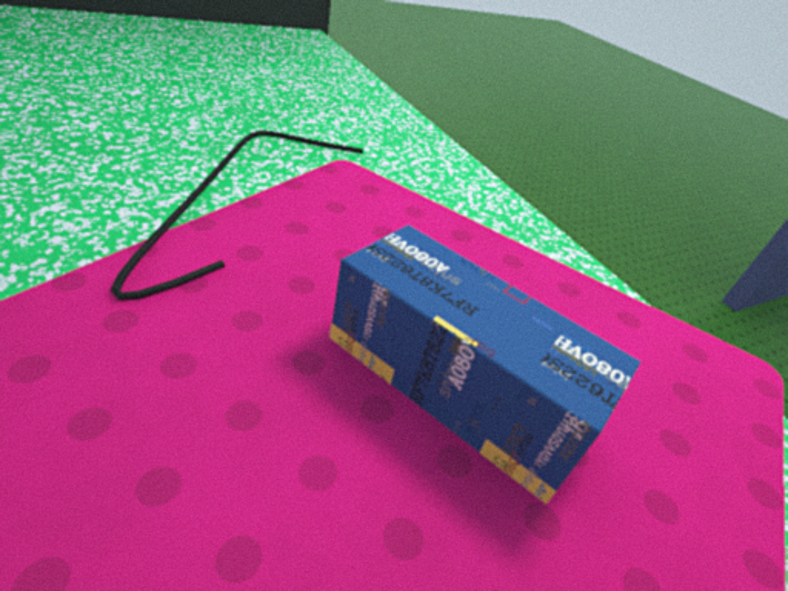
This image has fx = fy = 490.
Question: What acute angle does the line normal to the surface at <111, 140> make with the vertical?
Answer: around 0°

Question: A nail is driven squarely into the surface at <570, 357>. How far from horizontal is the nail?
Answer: around 90°

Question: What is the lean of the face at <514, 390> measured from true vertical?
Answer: around 0°

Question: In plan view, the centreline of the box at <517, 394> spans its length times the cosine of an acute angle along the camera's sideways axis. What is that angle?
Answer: around 39°

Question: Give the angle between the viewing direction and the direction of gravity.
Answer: around 51°

